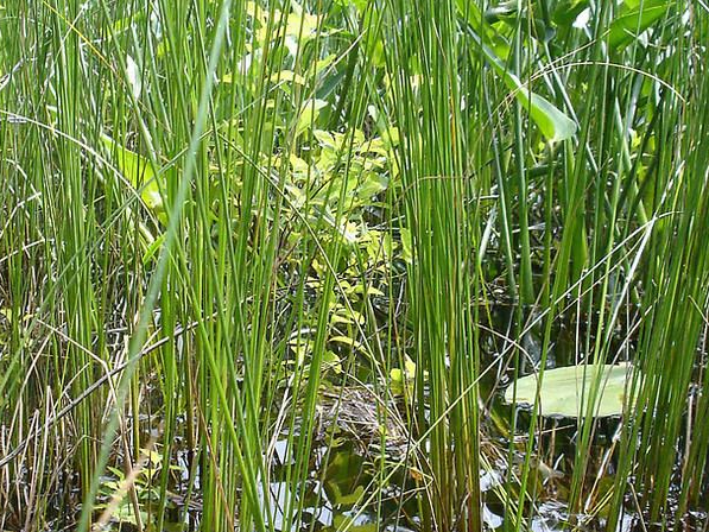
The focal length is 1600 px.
<question>distance camera the lily pad at (575, 390)
In metres, please. Tell me briefly.</question>
<answer>Estimated at 1.62 m.</answer>
